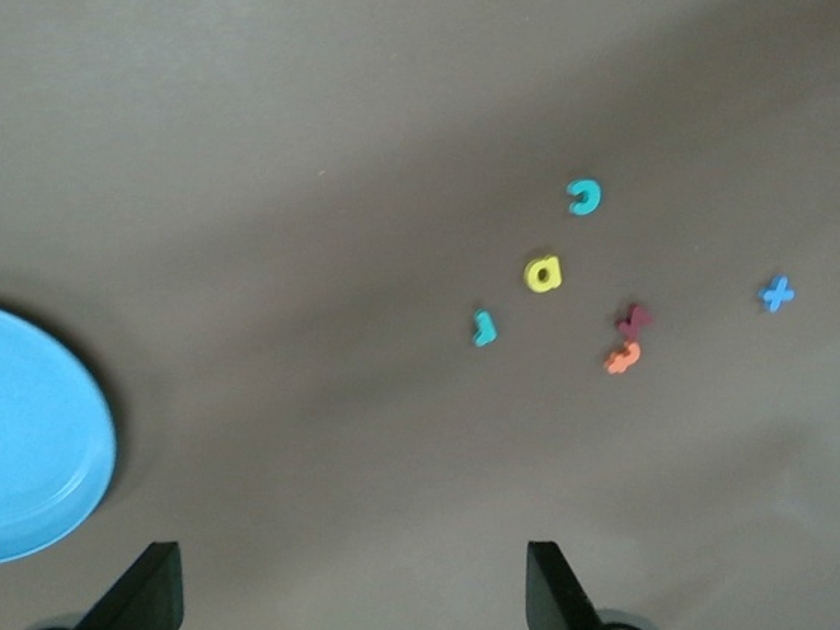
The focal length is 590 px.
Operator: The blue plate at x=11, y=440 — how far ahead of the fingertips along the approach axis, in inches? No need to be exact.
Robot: Approx. 9 inches.
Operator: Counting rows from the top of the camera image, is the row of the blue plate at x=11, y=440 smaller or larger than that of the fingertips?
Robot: The row number is smaller for the blue plate at x=11, y=440.
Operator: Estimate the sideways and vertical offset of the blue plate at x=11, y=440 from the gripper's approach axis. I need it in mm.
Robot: The gripper should go 253 millimeters to the left and 32 millimeters down.
